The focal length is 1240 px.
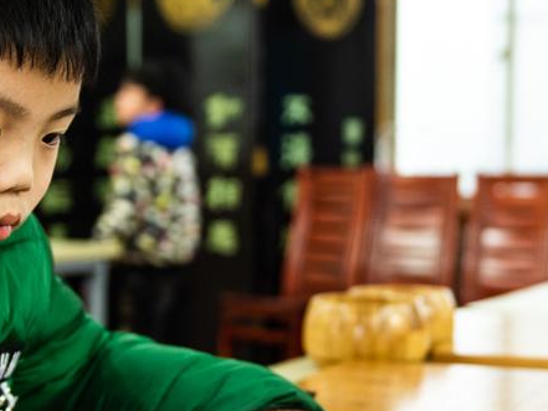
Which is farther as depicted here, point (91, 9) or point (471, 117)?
point (471, 117)

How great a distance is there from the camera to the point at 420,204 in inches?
217

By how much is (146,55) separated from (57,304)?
18.6 ft

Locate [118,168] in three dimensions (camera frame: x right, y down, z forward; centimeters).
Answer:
(-75, -18, 596)

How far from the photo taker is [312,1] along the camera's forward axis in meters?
6.99

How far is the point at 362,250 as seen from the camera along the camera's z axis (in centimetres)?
554

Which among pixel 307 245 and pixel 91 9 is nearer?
pixel 91 9

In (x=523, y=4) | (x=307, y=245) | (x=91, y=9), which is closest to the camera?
(x=91, y=9)

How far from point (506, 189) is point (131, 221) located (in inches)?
70.3

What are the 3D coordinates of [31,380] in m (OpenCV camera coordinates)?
(-0.26, 0.19, 1.31)

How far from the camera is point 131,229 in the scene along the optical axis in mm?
5925

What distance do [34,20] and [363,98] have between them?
6.32 m

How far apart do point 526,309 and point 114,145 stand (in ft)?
15.7

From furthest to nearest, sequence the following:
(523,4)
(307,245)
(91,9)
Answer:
(523,4) > (307,245) > (91,9)

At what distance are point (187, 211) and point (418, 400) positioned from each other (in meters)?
4.55

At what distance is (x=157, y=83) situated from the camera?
613 cm

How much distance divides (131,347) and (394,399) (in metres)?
0.35

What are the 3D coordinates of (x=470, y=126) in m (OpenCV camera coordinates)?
(1.18, -0.47, 7.45)

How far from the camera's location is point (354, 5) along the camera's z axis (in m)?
7.19

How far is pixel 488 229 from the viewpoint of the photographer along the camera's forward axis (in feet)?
17.2

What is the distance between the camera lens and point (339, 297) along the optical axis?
1.86 m

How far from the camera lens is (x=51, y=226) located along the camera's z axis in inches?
283

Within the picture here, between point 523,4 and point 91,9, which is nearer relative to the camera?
point 91,9
